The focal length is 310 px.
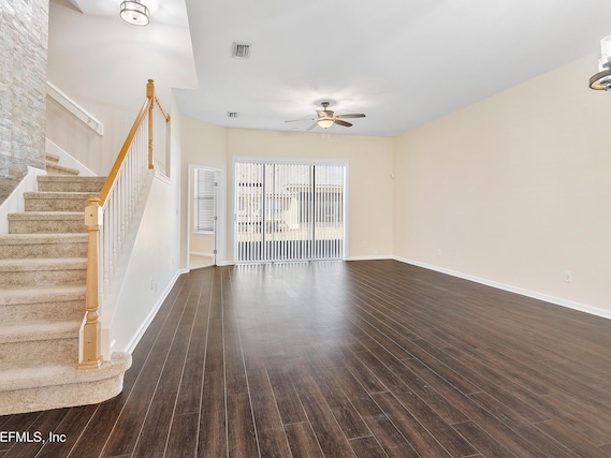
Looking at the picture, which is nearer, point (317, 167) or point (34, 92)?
point (34, 92)

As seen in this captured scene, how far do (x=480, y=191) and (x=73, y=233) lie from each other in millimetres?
6101

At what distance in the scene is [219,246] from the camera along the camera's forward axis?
6.99 metres

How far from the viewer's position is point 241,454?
1574 mm

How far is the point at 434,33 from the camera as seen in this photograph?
341cm

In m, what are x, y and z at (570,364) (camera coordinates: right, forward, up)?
(2.18, 2.64, -1.12)

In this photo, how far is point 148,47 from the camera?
4982mm

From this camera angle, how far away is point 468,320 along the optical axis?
3668 millimetres

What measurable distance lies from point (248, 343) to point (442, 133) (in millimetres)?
5830

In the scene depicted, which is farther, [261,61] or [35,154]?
[261,61]

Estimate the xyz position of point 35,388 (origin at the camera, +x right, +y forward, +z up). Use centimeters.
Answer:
(-170, 185, -101)

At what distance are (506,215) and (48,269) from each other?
603 centimetres

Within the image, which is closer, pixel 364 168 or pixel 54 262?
pixel 54 262

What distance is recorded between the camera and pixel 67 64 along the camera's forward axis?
15.5 ft

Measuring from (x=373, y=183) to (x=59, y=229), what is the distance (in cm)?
683

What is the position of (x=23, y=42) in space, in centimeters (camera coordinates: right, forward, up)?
(-282, 293, 187)

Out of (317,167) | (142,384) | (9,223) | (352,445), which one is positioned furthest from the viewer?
(317,167)

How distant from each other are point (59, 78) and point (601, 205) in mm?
7844

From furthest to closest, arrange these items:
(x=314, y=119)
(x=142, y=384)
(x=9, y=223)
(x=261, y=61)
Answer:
(x=314, y=119) → (x=261, y=61) → (x=9, y=223) → (x=142, y=384)

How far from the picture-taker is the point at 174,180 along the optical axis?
5241 mm

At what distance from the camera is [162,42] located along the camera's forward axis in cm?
500

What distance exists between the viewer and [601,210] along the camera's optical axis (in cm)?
391

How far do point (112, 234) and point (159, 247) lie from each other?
5.35 ft
